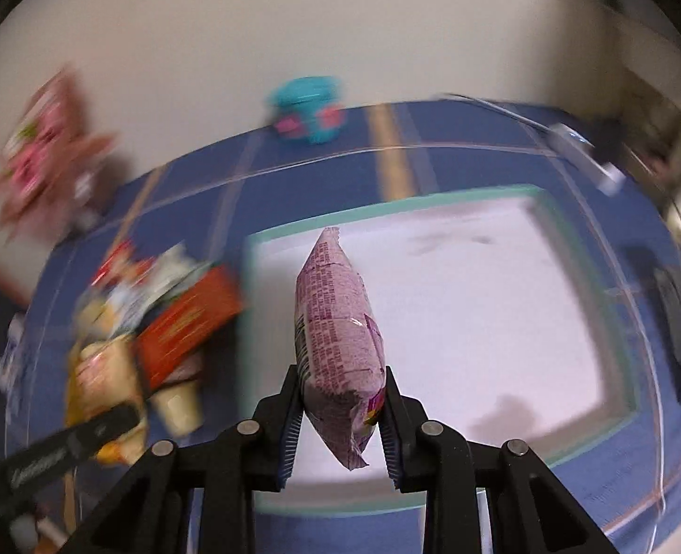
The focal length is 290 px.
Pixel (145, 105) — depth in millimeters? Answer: ~369 millimeters
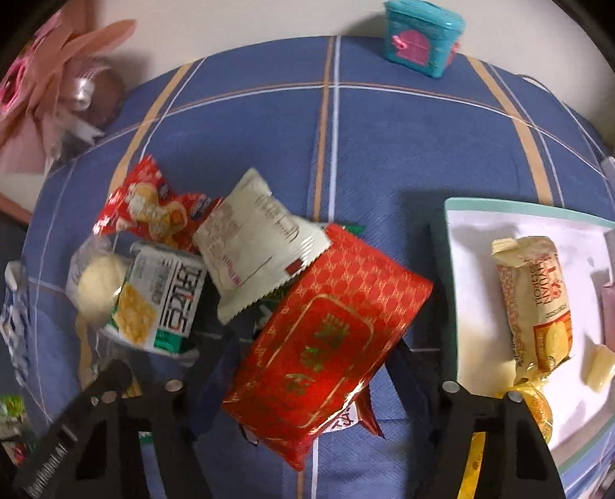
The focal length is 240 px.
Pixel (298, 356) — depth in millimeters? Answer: ~96 millimeters
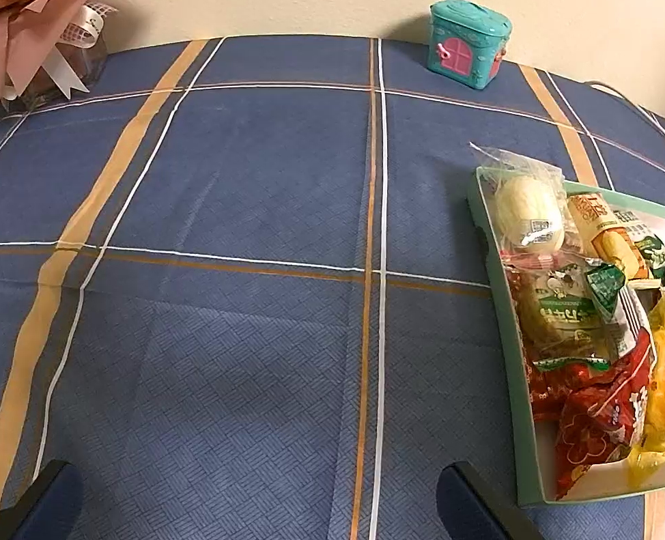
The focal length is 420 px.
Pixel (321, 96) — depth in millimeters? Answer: ~386 millimeters
